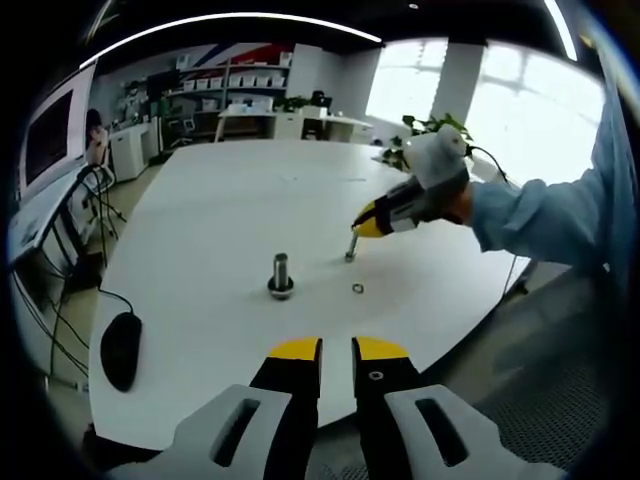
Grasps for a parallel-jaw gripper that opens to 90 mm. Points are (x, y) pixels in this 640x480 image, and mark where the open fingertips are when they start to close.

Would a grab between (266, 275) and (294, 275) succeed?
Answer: Yes

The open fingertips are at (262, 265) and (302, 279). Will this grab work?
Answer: Yes

